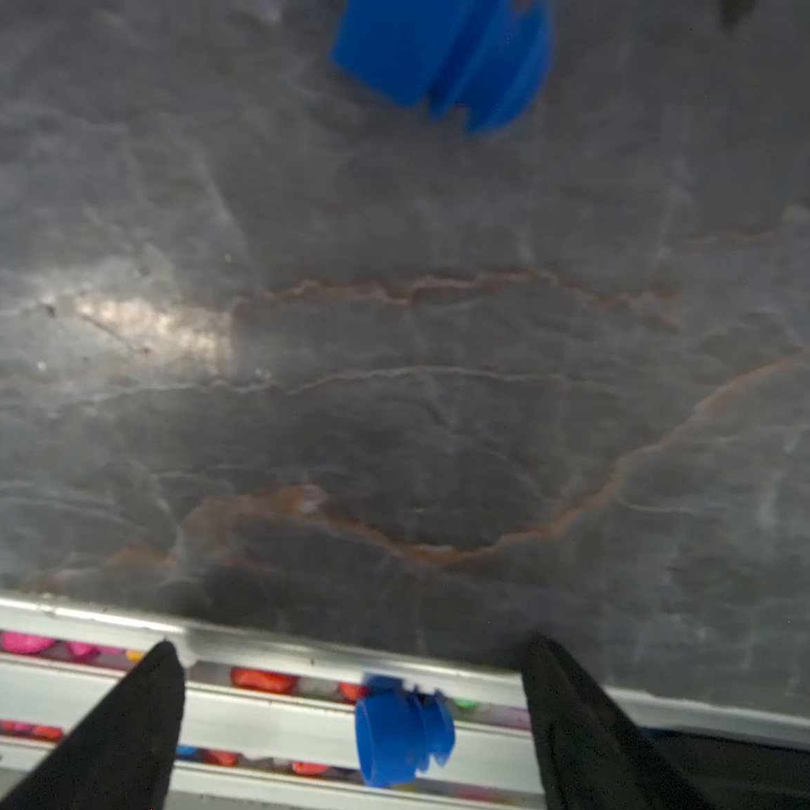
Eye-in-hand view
Question: Sideways move to line up with the stopper near column 404, row 729, please. Give it in centimeters. A rough figure will do. Number only. Count left as positive.
Answer: -1

Question: Which direction, up or down in its own view, must the hand go to point right at the stopper near column 404, row 729?
Answer: down

